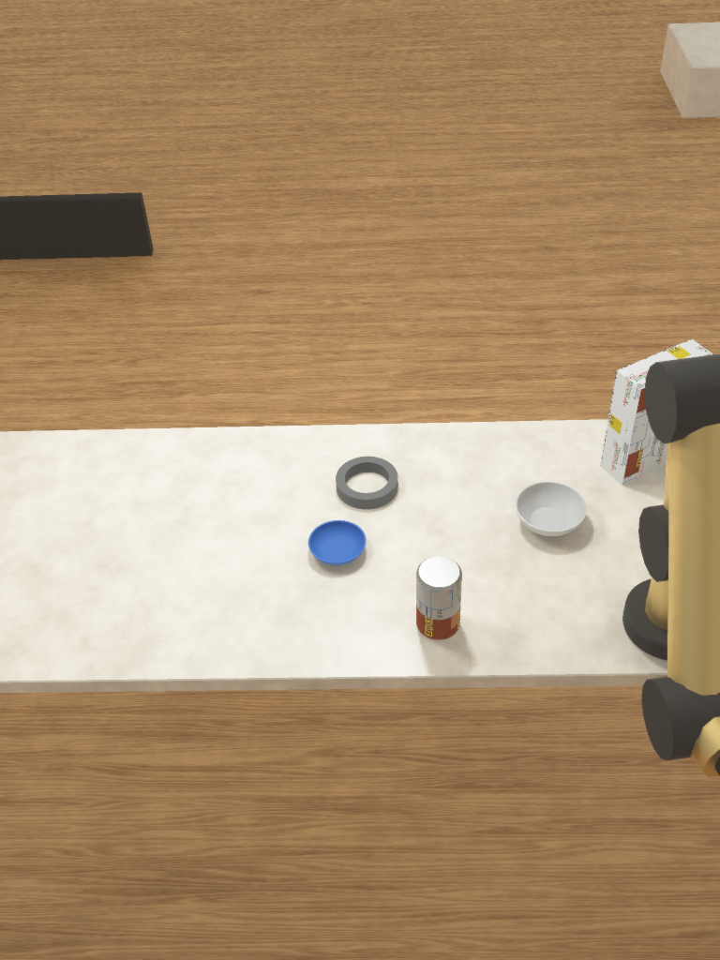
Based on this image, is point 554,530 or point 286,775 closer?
point 554,530

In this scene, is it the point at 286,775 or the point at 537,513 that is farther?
the point at 286,775

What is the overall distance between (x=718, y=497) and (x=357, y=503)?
2.103 ft

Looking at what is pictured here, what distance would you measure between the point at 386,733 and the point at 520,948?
19.59 inches

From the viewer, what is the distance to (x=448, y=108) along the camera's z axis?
168.28 inches

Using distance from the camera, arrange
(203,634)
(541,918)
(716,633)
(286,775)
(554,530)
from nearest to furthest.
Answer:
(716,633)
(203,634)
(554,530)
(541,918)
(286,775)

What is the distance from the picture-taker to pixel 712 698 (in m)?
1.30

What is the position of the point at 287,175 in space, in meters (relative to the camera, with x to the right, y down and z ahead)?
(-0.275, -1.152, 3.908)

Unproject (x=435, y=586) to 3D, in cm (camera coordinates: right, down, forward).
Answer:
(10.7, 15.1, 146.5)

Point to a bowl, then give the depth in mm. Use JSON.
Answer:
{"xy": [337, 542], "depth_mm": 1694}

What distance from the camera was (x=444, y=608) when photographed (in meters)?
1.49

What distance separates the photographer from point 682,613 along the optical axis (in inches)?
51.70

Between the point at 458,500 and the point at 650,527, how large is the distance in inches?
16.30

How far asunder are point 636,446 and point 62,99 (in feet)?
11.93

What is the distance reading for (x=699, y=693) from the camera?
4.277 ft

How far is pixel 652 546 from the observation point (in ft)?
4.64

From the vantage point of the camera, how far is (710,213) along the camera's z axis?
3.60 m

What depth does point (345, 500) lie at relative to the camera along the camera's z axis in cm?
175.6
